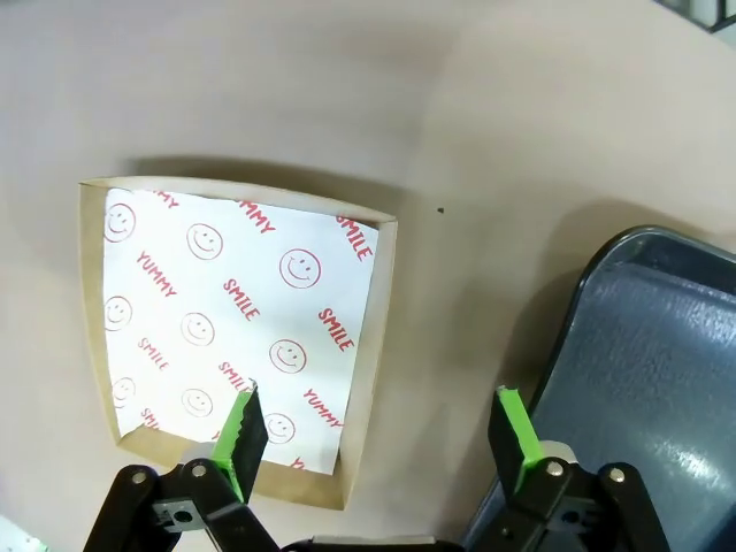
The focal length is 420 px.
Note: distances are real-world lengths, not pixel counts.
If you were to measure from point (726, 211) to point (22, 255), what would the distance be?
0.384 metres

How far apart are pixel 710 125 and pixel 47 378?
0.407m

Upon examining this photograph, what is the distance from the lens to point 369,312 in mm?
176

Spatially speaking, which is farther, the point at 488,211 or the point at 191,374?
the point at 191,374

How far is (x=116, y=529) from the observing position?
6.5 cm

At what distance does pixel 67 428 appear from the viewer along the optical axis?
23.3 centimetres

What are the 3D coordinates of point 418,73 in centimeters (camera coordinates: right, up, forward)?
(1.9, 8.1, 14.4)

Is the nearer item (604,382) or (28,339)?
(604,382)

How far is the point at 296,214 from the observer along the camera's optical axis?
0.537ft

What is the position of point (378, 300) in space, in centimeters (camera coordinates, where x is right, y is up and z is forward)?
(0.4, -0.6, 17.2)

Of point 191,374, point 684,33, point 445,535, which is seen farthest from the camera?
point 445,535

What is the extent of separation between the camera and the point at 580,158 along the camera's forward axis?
148 mm

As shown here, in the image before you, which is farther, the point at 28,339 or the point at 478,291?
the point at 28,339

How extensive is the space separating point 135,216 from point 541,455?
176 millimetres

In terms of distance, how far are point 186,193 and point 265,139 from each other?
40mm

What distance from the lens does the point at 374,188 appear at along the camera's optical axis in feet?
0.528

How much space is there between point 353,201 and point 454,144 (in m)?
0.046

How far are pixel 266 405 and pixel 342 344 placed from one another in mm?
54

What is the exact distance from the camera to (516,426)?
10.7cm

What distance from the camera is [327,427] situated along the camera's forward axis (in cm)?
20.0

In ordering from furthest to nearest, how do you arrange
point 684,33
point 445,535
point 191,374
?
1. point 445,535
2. point 191,374
3. point 684,33

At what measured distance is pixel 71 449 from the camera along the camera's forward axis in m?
0.240

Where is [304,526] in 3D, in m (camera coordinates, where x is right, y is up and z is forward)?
(-0.041, -0.153, 0.233)
